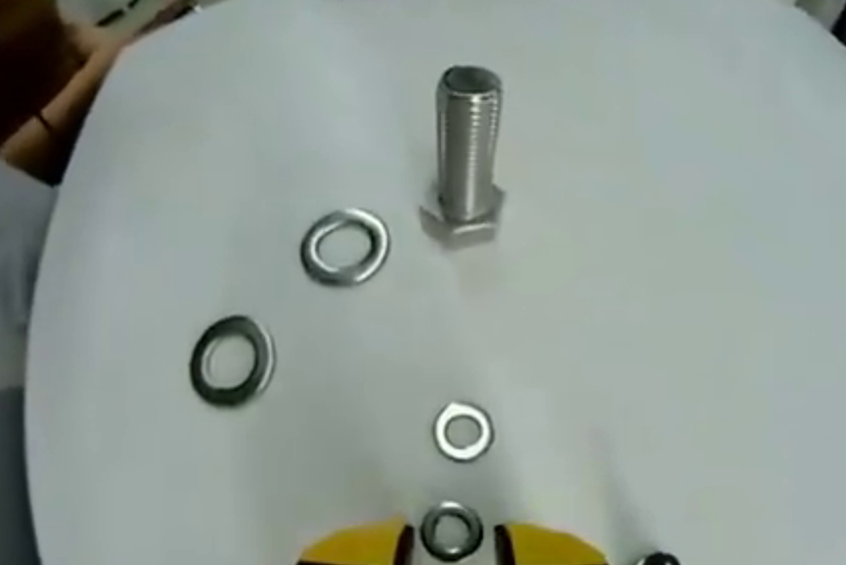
The large bolt remains still. In the picture, must the small washer travel down or up to get to it?
Answer:
up
Is the width of the small washer smaller than 40 mm?
Answer:
yes
